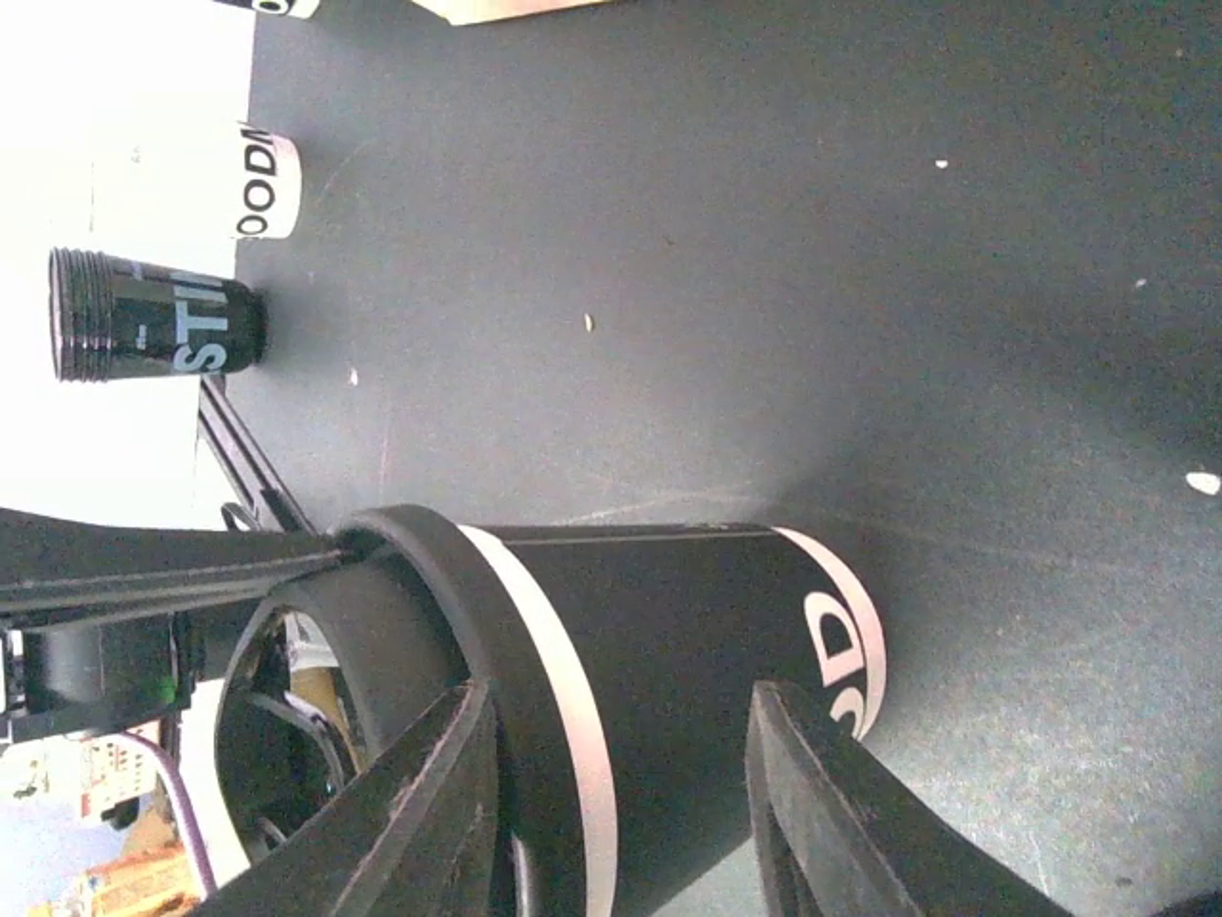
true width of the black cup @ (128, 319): 70 millimeters
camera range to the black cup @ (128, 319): 463 millimeters
